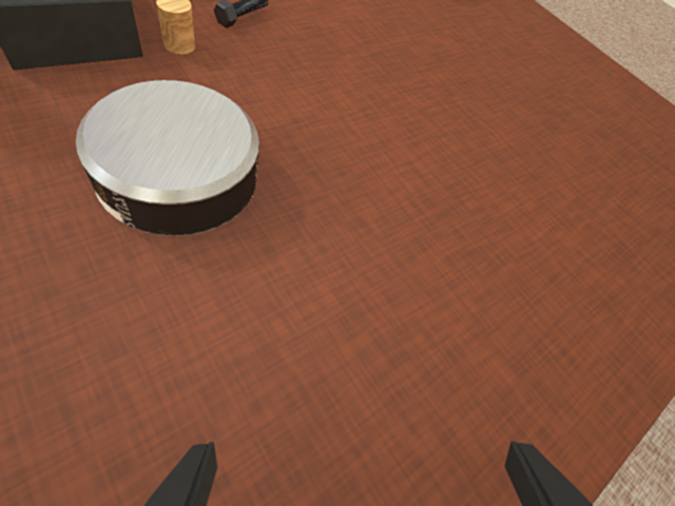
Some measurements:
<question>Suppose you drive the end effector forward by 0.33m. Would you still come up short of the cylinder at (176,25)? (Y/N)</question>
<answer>N</answer>
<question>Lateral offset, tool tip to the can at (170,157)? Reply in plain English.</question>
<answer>0.085m to the left to line up with the can at (170,157).</answer>
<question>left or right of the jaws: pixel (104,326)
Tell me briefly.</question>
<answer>Should be left.</answer>
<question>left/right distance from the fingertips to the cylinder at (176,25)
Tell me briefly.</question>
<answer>0.112m to the left, more or less.</answer>
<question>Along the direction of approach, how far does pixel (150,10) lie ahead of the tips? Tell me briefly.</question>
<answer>0.267m ahead.</answer>
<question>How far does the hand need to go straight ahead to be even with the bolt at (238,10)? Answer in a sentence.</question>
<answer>It's 0.275m.</answer>
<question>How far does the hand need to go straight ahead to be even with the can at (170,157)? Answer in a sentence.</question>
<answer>That'd be 0.106m.</answer>
